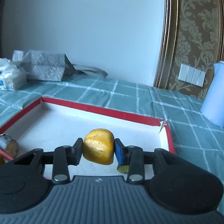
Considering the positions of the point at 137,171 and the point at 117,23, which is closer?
the point at 137,171

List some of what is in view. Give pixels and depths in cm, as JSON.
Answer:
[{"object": "yellow fruit chunk", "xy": [98, 146], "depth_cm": 11.7}, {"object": "tray", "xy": [102, 109], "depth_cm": 29.4}]

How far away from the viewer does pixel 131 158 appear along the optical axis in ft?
0.262

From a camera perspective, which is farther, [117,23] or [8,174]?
[117,23]

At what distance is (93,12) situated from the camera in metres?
0.561

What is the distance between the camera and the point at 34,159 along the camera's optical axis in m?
0.066

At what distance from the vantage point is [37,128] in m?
0.244

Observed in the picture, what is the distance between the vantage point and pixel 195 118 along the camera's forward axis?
39.0cm

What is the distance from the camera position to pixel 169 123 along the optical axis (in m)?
0.342

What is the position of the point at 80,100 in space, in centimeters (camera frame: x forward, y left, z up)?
(38.5, 9.6, 3.6)

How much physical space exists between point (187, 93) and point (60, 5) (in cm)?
93.5

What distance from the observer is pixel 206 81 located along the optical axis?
59.5 centimetres

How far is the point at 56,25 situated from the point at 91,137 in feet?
2.685

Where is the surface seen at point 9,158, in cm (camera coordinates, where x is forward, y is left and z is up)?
(13.4, 14.8, -7.1)

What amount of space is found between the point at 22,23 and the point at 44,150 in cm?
99.6

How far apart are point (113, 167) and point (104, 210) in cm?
17.1

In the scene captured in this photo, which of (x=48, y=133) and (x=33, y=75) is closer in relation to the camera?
(x=48, y=133)

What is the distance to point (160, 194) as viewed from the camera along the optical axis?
45 millimetres
